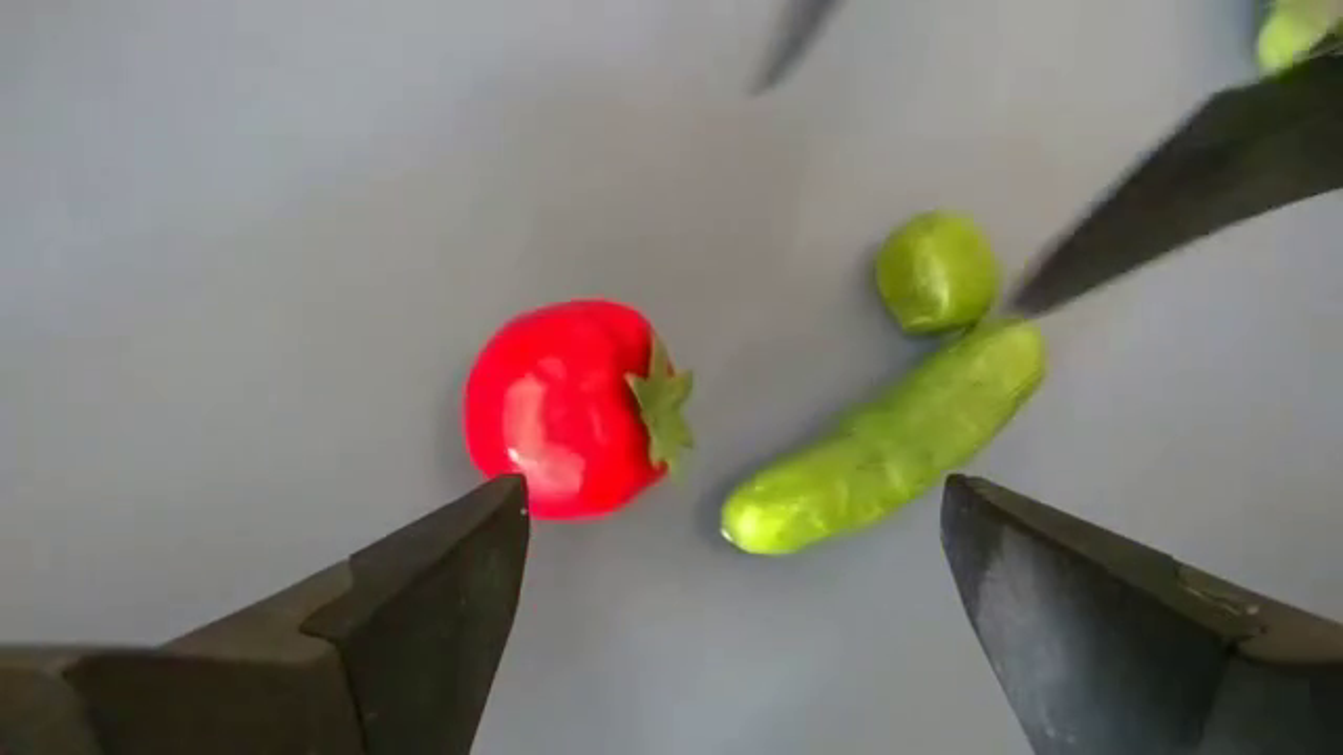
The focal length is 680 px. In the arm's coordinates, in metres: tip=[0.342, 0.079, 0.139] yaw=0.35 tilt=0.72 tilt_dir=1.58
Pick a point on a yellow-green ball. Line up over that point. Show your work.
Yellow-green ball: pixel (934, 259)
Spot straight below the gripper: (592, 563)
Gap right in the picture ≈ 0.128 m
Gap up in the picture ≈ 0.120 m
Picture right, in the arm's axes = (cos(yaw), sin(yaw)) = (cos(0.35), sin(0.35)) = (0.939, 0.343)
Picture up, in the arm's axes = (-sin(yaw), cos(yaw)) = (-0.343, 0.939)
Move = gap right × picture right + gap up × picture up = 0.128 × (0.939, 0.343) + 0.120 × (-0.343, 0.939) = (0.079, 0.157) m
New position = tip + move = (0.342, 0.079) + (0.079, 0.157) = (0.421, 0.236) m
Length of the move = √(0.079² + 0.157²) = 0.176 m
Already lined up (within 0.02 m)? 0.176 ≥ 0.02, so no
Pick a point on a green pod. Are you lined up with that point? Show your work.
Green pod: pixel (903, 439)
Spot straight below the gripper: (592, 563)
Gap right in the picture ≈ 0.104 m
Gap up in the picture ≈ 0.043 m
Picture right, in the arm's axes = (cos(yaw), sin(yaw)) = (cos(0.35), sin(0.35)) = (0.939, 0.343)
Picture up, in the arm's axes = (-sin(yaw), cos(yaw)) = (-0.343, 0.939)
Move = gap right × picture right + gap up × picture up = 0.104 × (0.939, 0.343) + 0.043 × (-0.343, 0.939) = (0.083, 0.076) m
New position = tip + move = (0.342, 0.079) + (0.083, 0.076) = (0.425, 0.155) m
Length of the move = √(0.083² + 0.076²) = 0.113 m
Lined up (within 0.02 m)? 0.113 ≥ 0.02, so no
